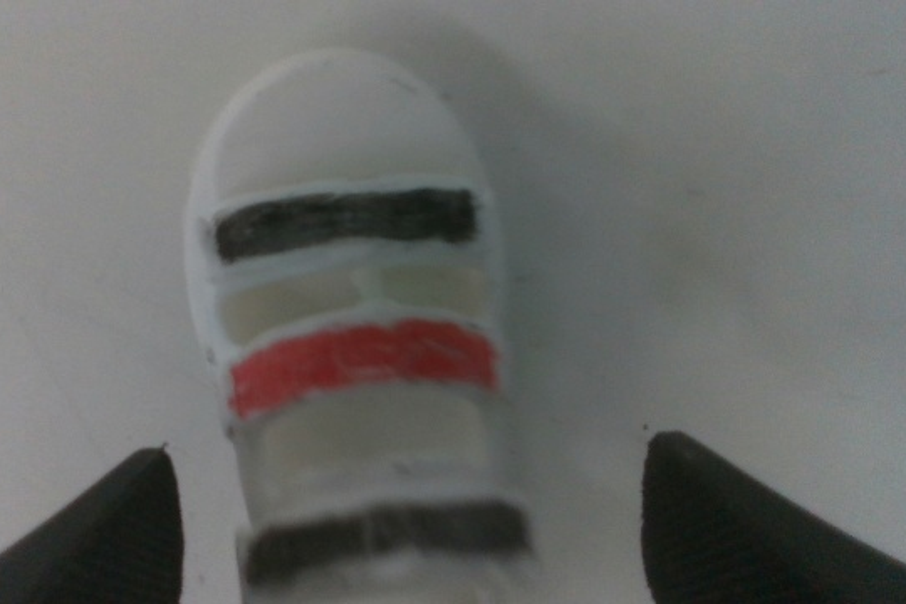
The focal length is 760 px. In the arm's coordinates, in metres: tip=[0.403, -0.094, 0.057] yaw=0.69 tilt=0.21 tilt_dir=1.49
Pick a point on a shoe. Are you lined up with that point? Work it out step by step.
Shoe: pixel (351, 302)
Where the gripper would land: (412, 500)
Gap right in the picture: about -0.007 m
Gap up in the picture: about 0.031 m
Picture right, in the arm's axes = (cos(yaw), sin(yaw)) = (cos(0.69), sin(0.69)) = (0.771, 0.637)
Picture up, in the arm's axes = (-sin(yaw), cos(yaw)) = (-0.637, 0.771)
Move = gap right * picture right + gap up * picture up = -0.007 * (0.771, 0.637) + 0.031 * (-0.637, 0.771) = (-0.025, 0.019) m
New position = tip + move = (0.403, -0.094) + (-0.025, 0.019) = (0.378, -0.075) m
Distance to move = sqrt((-0.025)^2 + 0.019^2) = 0.031 m
Lined up (within 0.02 m)? 0.031 >= 0.02, so no
